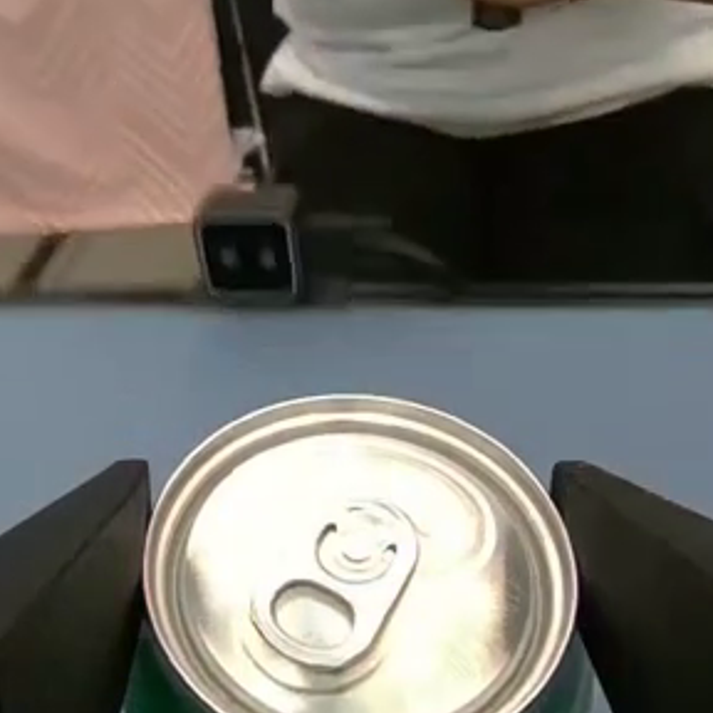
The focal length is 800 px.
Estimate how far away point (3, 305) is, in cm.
43.4
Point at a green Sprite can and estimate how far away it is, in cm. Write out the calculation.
Location: (362, 669)
Opposite edges: (147, 596), (575, 596)
Size in the image = 575 - 147 = 428 px
Actual size: about 4.8 cm
Distance = focal length * actual size / size in the image = 800 * 4.8 / 428 = 9.0 cm
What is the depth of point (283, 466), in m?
0.11
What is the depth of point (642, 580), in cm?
8.3
